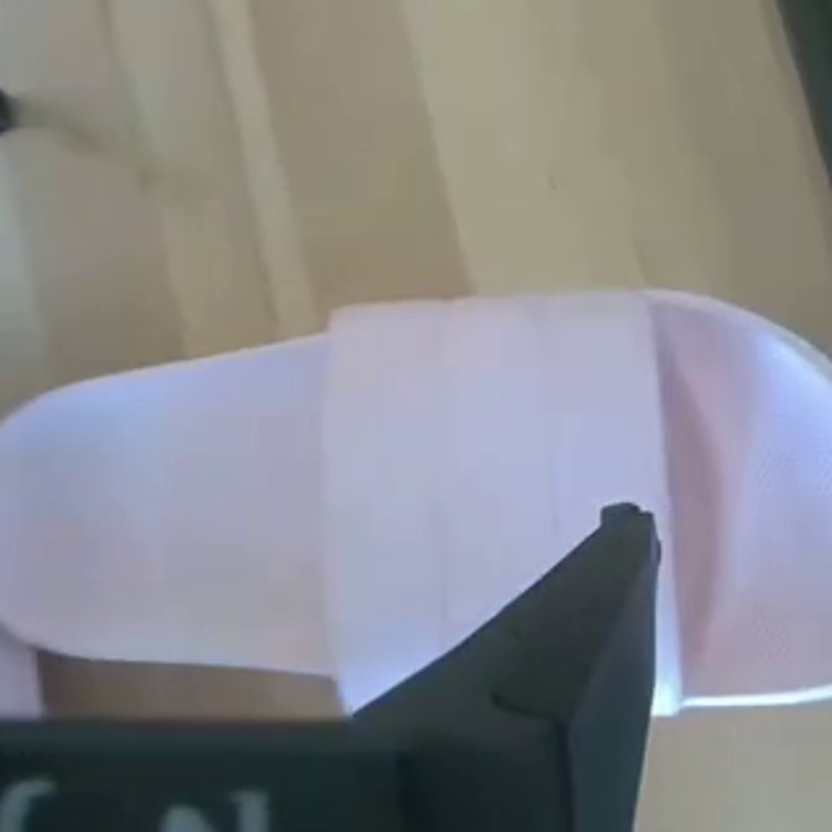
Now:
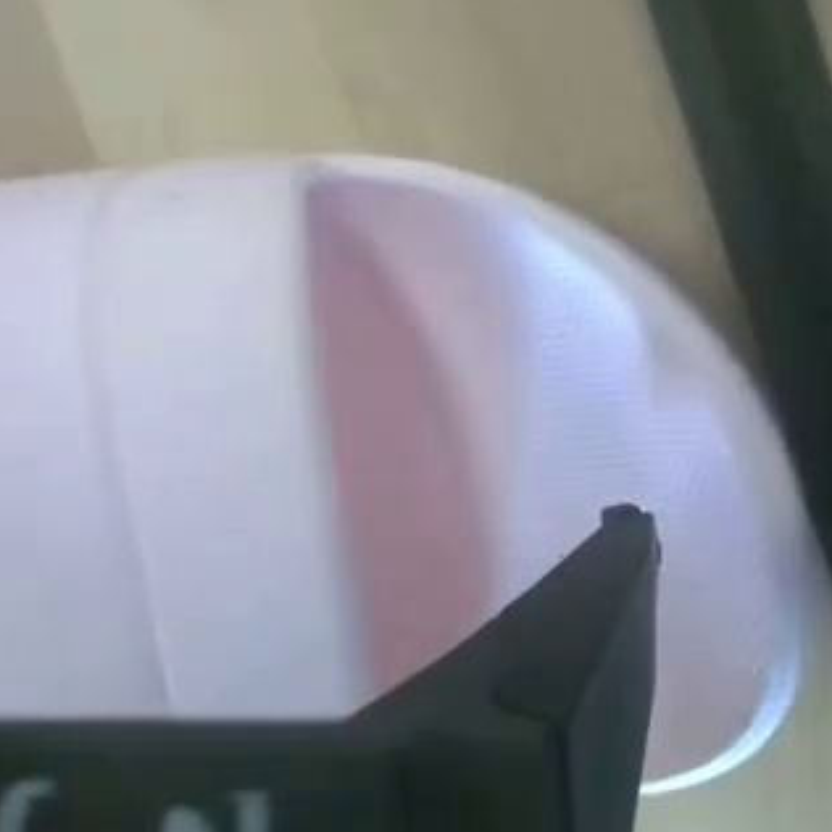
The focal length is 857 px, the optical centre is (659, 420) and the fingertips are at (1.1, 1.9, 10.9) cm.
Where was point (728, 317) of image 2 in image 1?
out of view
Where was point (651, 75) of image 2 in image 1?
out of view
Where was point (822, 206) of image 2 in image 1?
out of view
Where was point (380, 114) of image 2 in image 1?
[659, 264]
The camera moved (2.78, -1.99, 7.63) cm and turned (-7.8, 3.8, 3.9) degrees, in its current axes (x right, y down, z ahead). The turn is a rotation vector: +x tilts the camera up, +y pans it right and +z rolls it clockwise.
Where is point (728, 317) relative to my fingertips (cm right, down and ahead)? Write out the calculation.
Match in image 1: out of view, so can't triangulate
Depth ≈ 13.7 cm
Right of the camera = (x - centre x) · depth / focal length = (728 - 659) · 13.7 / 857 = 1.1 cm
Down from the camera = (y - centre y) · depth / focal length = (317 - 420) · 13.7 / 857 = -1.6 cm
From the fingertips = (right, down, depth) - fingertips = (1.1, -1.6, 13.7) - (1.1, 1.9, 10.9) = (0.0, -3.5, 2.8) cm
Is that point where the fingertips would close? no
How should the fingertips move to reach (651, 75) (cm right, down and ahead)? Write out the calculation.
Match in image 1: out of view, so can't triangulate
Depth ≈ 13.6 cm
Right of the camera = (x - centre x) · depth / focal length = (651 - 659) · 13.6 / 857 = -0.1 cm
Down from the camera = (y - centre y) · depth / focal length = (75 - 420) · 13.6 / 857 = -5.5 cm
From the fingertips = (right, down, depth) - fingertips = (-0.1, -5.5, 13.6) - (1.1, 1.9, 10.9) = (-1.2, -7.4, 2.7) cm
Is that point where the fingertips would close? no
